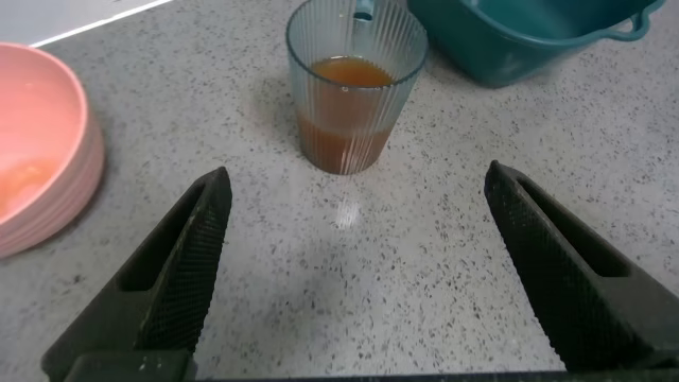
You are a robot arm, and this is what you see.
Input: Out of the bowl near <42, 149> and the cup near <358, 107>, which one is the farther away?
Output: The bowl
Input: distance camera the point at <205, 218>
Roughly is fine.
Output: Roughly 10 cm
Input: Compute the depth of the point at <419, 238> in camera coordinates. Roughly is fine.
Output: Roughly 26 cm
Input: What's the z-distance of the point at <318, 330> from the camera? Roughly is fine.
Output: Roughly 22 cm
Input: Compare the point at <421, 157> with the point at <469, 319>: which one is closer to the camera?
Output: The point at <469, 319>
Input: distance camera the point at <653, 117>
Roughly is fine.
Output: Roughly 33 cm
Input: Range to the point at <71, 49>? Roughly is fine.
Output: Roughly 31 cm
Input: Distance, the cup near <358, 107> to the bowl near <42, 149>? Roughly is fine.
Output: Roughly 24 cm
